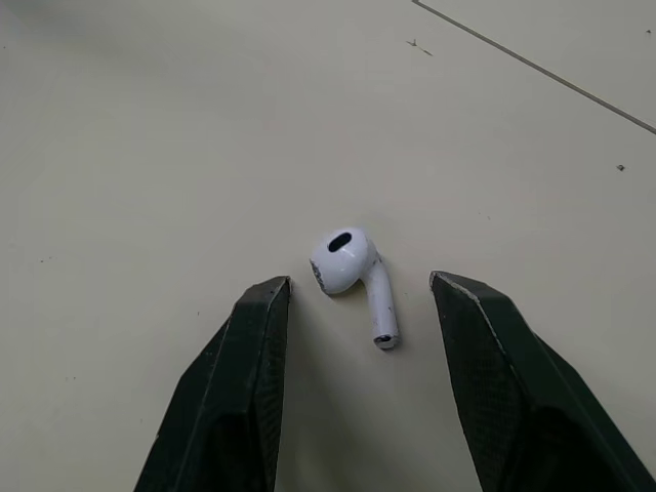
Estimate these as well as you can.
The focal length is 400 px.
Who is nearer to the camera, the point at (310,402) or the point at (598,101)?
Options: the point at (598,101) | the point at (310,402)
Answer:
the point at (310,402)
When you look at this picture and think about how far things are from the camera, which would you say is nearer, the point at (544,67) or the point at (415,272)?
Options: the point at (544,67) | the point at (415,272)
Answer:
the point at (415,272)
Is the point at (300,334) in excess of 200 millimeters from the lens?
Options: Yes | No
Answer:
No
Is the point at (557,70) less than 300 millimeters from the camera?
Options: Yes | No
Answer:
Yes
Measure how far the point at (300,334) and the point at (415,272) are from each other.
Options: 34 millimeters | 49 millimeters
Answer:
34 millimeters
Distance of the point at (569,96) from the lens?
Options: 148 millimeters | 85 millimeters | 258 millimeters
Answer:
148 millimeters
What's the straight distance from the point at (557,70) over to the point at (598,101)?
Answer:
20 millimeters.
